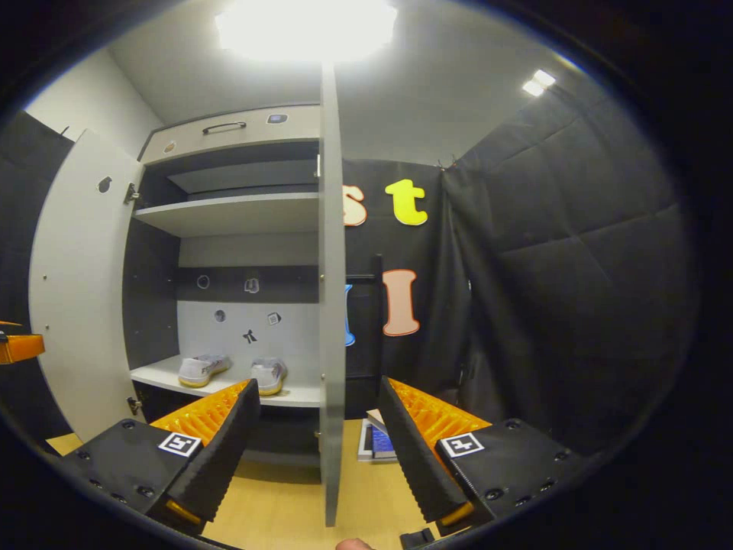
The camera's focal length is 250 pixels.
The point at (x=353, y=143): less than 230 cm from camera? Yes.
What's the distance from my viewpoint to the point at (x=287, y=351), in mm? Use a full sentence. Looking through the camera, the point at (x=287, y=351) is about 655 mm away.
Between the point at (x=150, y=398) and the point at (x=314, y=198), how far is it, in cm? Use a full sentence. The distance from the point at (x=314, y=198) to the point at (x=150, y=398) is 69.7 cm.
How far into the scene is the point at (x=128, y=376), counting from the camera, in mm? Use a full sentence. Measured from the camera, the point at (x=128, y=376) is 301 mm away.
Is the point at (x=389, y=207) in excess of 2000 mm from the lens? No.
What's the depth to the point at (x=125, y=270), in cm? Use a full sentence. The estimated depth of the point at (x=125, y=270) from the camera is 34.9 cm.
